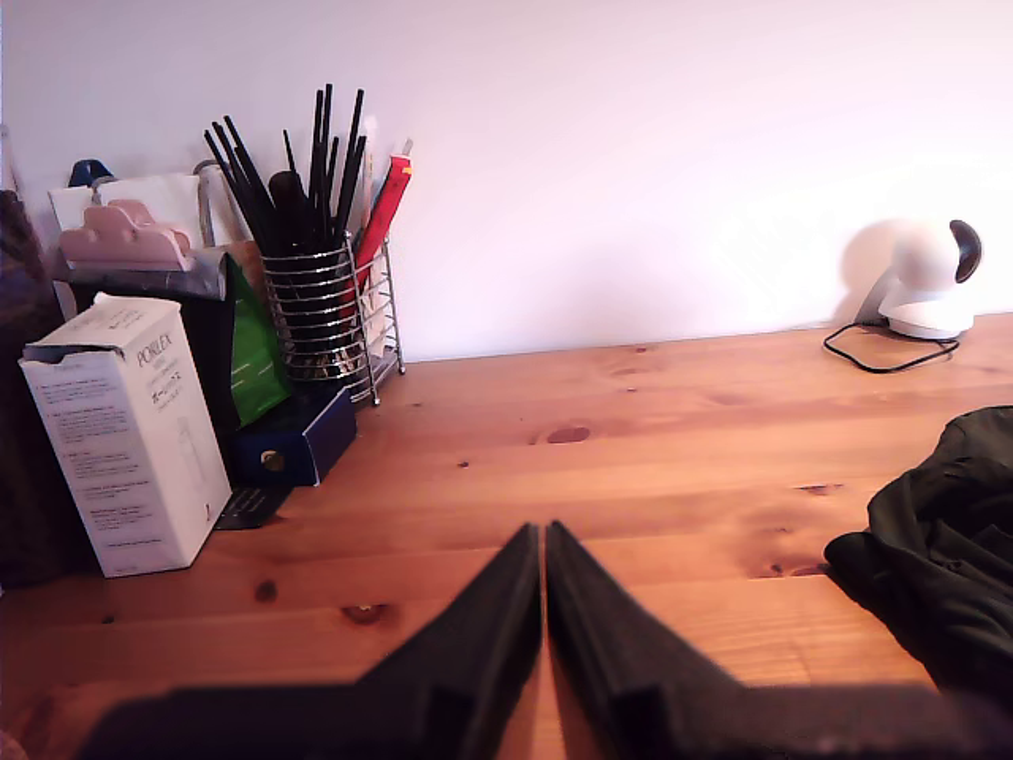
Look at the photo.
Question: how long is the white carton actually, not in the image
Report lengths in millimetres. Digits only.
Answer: 169

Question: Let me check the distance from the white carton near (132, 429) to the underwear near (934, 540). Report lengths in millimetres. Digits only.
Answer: 449

